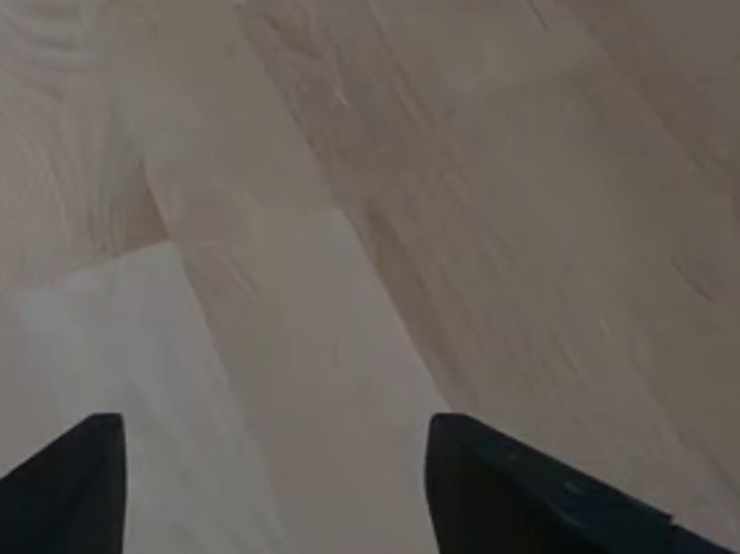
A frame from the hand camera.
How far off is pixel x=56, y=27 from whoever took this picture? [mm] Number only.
240
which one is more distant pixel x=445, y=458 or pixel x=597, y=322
pixel x=597, y=322
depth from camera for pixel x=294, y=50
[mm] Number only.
243
